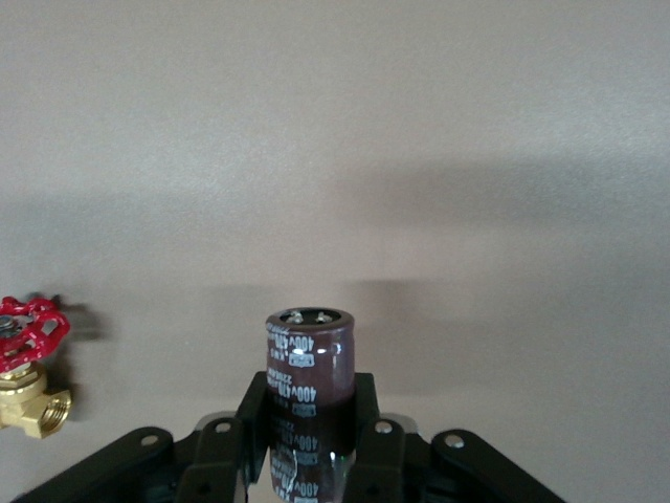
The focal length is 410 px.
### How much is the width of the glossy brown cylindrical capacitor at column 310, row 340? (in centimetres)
2.9 centimetres.

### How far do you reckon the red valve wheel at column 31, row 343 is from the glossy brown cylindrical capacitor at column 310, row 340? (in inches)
6.2 inches.

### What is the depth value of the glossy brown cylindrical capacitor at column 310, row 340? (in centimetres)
12.9 centimetres.

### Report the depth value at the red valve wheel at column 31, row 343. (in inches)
7.8 inches.

